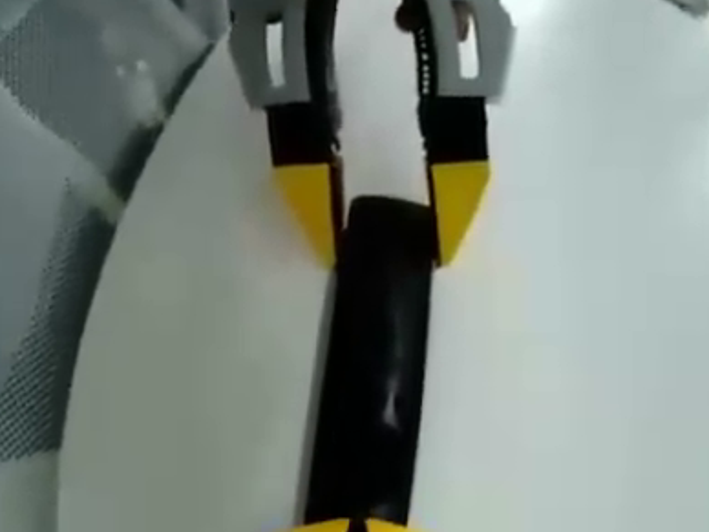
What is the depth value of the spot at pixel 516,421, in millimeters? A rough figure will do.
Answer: 136 millimetres
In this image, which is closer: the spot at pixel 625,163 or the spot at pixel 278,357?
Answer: The spot at pixel 278,357
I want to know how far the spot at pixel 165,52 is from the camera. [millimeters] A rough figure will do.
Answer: 216 millimetres
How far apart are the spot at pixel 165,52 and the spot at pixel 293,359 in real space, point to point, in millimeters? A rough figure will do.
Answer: 227 millimetres
